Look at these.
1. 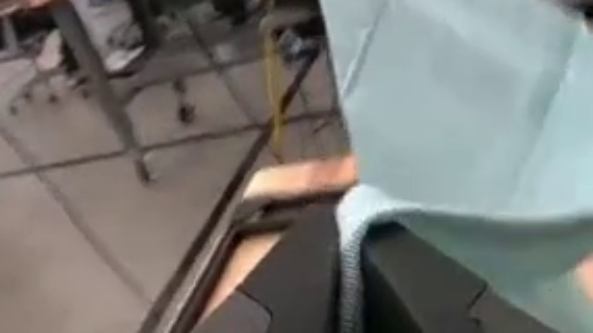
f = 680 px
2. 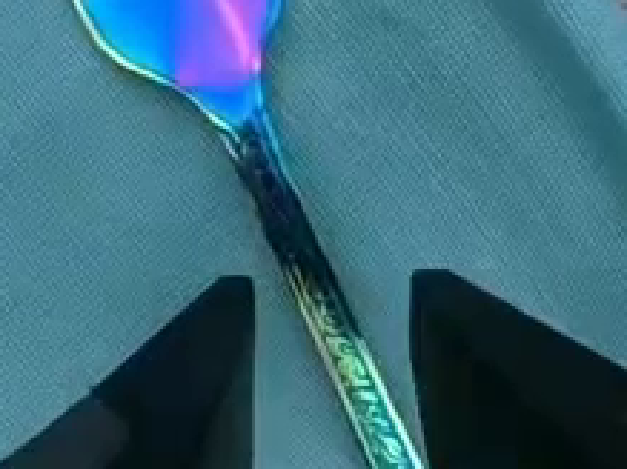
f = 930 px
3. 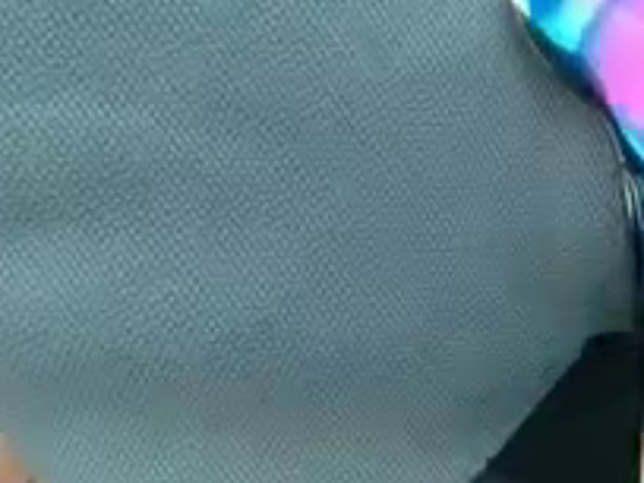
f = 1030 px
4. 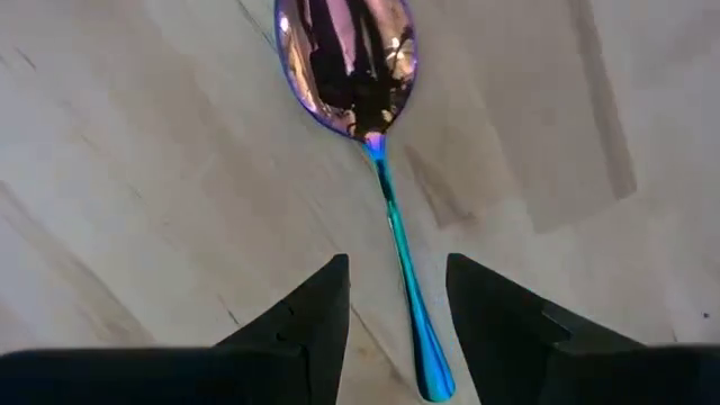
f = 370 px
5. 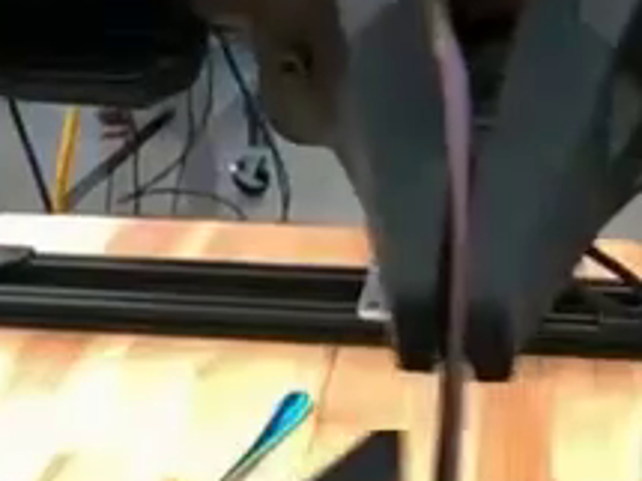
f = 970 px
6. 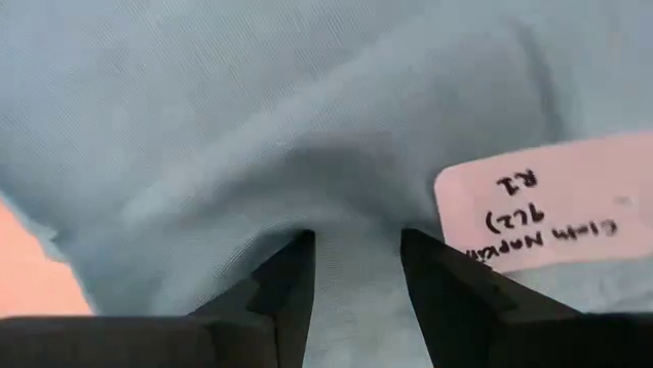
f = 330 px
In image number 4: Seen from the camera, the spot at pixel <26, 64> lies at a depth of 0.13 metres.
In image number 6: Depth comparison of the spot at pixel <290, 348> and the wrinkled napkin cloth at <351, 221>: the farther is the wrinkled napkin cloth at <351, 221>.
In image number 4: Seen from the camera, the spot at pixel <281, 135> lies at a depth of 0.14 metres.
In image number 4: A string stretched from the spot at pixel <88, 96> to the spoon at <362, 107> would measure 0.10 metres.
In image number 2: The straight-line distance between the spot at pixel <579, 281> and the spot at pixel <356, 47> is 0.04 metres.
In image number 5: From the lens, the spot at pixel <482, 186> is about 0.09 metres away.
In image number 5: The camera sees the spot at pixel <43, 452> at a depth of 0.53 metres.
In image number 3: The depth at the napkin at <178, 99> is 0.11 metres.
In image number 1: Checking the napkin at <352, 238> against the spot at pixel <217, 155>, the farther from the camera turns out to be the spot at pixel <217, 155>.
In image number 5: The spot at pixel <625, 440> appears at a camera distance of 0.50 metres.
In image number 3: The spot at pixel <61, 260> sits 0.11 metres from the camera.
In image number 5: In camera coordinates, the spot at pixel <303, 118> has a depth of 0.16 metres.
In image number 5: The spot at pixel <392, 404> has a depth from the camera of 0.55 metres.
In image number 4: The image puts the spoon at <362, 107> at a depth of 0.13 metres.
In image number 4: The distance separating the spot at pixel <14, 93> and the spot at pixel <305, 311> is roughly 0.15 metres.
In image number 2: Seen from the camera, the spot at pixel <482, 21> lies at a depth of 0.12 metres.
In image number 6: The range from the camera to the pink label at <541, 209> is 0.10 metres.
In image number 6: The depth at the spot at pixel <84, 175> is 0.10 metres.
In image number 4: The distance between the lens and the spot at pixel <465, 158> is 0.15 metres.
